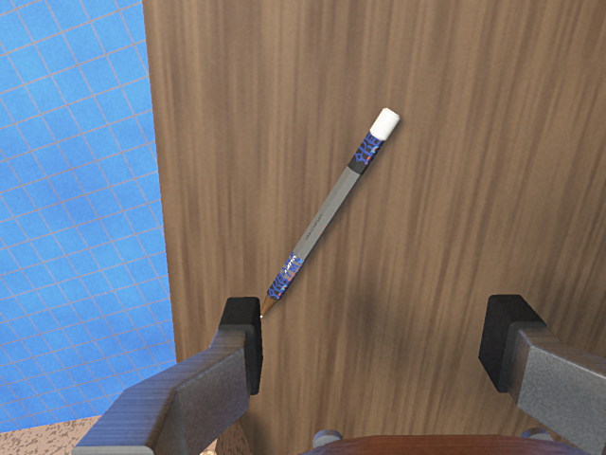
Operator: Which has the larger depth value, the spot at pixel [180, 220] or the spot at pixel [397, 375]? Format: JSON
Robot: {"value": "spot at pixel [397, 375]"}
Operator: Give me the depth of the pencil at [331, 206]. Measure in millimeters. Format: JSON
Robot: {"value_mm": 188}
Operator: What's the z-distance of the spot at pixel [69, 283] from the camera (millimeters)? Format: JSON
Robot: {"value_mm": 215}
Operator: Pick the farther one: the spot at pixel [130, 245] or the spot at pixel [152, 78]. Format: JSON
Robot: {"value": "spot at pixel [130, 245]"}
